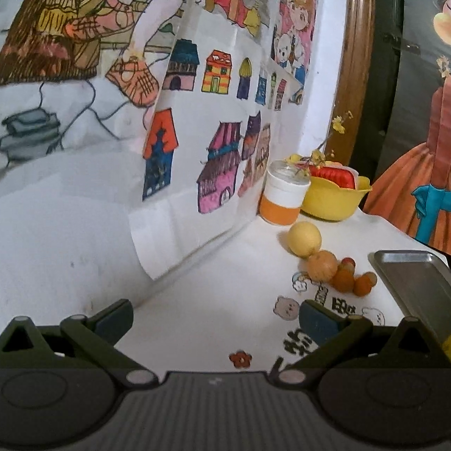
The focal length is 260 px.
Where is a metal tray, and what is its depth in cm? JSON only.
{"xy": [420, 282], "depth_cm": 36.7}
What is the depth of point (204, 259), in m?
0.351
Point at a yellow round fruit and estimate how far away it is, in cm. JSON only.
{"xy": [304, 237], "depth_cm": 37.5}
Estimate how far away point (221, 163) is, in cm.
29.2
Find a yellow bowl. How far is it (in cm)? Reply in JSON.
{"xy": [329, 202], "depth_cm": 48.1}
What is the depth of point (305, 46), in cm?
41.0
